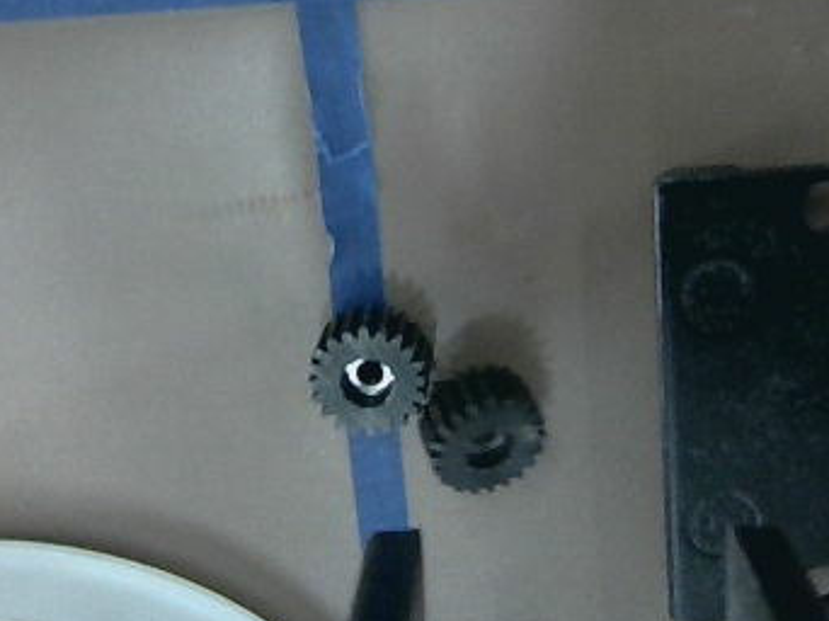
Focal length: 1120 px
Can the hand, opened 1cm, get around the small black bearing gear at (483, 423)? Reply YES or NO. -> NO
